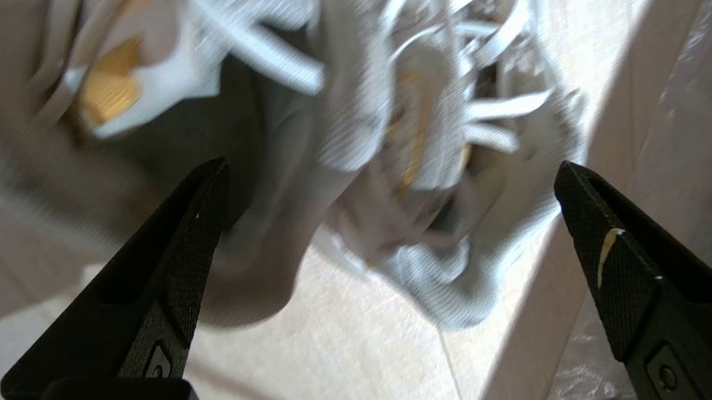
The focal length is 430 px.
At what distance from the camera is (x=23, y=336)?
0.224 meters

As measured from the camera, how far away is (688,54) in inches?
12.91

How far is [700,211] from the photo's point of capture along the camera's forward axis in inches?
15.59

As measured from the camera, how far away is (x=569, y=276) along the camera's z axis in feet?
1.249

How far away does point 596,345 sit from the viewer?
0.429 m

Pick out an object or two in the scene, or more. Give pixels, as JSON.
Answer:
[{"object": "shoes", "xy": [330, 114]}]

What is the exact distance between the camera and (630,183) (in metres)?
0.355

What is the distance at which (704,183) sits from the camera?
1.267 ft

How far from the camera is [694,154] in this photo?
368 mm
